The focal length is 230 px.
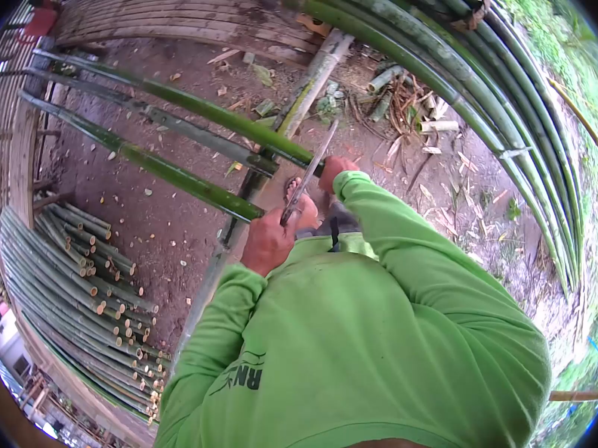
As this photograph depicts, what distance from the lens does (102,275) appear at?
3.561 ft

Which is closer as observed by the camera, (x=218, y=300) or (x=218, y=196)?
(x=218, y=300)

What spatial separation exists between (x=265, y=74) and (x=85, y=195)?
1564 millimetres

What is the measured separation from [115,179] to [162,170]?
1.065 meters

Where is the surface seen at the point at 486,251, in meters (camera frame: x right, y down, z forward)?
(1.456, 0.209, 1.333)

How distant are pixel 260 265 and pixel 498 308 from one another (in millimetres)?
315

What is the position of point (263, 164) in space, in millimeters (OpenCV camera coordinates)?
(-85, -143, 540)

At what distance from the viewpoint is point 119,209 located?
3.963 feet

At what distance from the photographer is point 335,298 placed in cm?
25.4

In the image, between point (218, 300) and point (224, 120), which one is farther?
point (224, 120)

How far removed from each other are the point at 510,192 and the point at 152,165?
2.190 meters

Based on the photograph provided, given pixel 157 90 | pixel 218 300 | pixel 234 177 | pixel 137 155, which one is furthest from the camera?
pixel 234 177

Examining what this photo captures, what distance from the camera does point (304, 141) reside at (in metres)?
1.138

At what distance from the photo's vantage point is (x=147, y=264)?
1293 mm

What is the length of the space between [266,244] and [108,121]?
1.618 metres

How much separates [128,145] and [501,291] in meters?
0.860

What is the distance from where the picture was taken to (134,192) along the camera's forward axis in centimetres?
120.0

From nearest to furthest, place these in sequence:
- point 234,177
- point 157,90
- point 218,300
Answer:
point 218,300 → point 157,90 → point 234,177

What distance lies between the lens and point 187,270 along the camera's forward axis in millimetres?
1312

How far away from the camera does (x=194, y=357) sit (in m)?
0.271

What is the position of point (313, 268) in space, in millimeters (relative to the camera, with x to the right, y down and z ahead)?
(21, 65, 334)

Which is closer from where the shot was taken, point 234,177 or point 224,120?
point 224,120

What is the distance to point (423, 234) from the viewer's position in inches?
10.63
